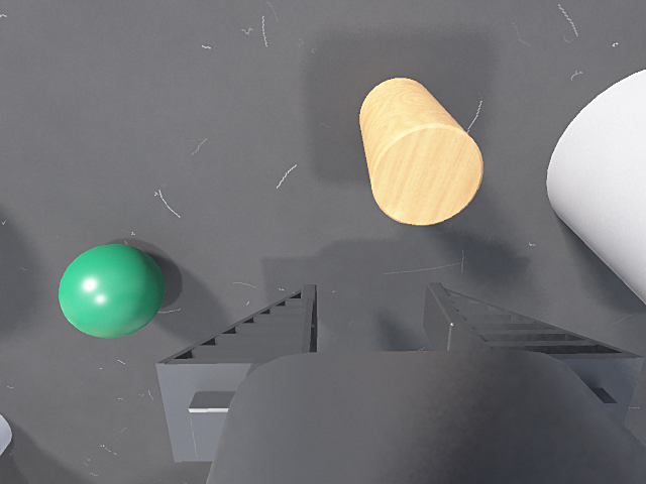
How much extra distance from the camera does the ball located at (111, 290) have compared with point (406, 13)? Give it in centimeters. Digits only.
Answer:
2.4
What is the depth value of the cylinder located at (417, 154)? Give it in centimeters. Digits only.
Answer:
9.1
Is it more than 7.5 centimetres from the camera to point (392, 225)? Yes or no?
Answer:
Yes
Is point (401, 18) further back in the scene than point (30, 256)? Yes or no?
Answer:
No
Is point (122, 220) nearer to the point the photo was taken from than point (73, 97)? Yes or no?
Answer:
No
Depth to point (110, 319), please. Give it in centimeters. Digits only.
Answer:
14.9
